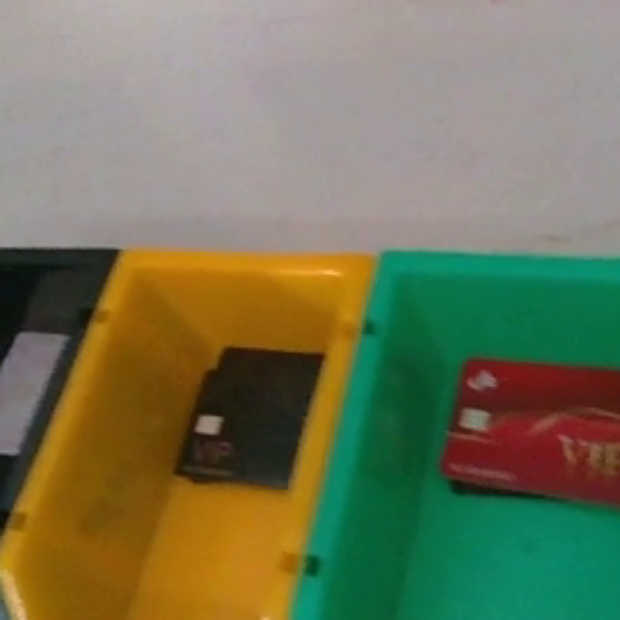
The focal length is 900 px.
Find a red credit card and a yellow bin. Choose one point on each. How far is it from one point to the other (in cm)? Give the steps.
Red credit card: at (550, 431), depth ≈ 36.3 cm
Yellow bin: at (149, 579), depth ≈ 39.0 cm
Difference across the image ≈ 18.3 cm
Depth difference = 39.0 - 36.3 = 2.7 cm
Straight-line distance = √(difference across the image² + depth difference²) = √(18.3² + 2.7²) = 18.5 cm
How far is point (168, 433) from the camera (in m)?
0.407
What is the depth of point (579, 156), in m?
0.447
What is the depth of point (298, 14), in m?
0.566
